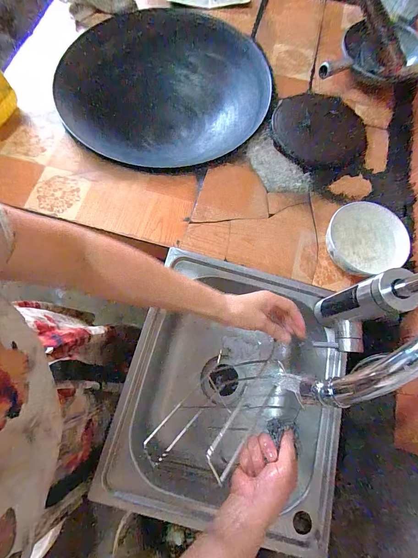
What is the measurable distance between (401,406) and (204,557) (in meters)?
0.38

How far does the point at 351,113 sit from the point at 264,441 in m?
0.77

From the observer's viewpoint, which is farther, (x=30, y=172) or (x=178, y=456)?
(x=30, y=172)

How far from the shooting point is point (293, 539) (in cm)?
43.1

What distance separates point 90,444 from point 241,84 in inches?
35.86

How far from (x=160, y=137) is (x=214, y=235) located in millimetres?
514

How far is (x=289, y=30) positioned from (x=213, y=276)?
2.391 feet

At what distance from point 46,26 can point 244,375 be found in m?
1.23

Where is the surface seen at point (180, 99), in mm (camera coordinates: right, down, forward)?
(-89, -563, 864)

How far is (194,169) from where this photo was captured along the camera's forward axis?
0.64m

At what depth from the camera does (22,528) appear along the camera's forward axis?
19.4 cm

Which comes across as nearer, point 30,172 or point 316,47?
point 30,172

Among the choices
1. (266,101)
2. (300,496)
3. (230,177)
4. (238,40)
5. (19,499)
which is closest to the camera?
(19,499)

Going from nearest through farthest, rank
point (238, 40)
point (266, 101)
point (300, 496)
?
point (300, 496)
point (266, 101)
point (238, 40)

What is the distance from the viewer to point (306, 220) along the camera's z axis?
0.60 meters

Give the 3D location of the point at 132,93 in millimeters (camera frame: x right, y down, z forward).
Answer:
(-233, -564, 838)

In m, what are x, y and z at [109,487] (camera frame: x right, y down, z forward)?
(-0.156, 0.326, 0.430)

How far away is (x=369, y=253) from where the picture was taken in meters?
0.55

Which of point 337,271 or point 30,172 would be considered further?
point 30,172

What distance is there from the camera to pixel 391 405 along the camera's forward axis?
488mm

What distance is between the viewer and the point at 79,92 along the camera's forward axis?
779 millimetres

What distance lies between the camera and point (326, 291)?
1.804ft

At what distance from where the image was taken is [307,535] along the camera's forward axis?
0.43 meters
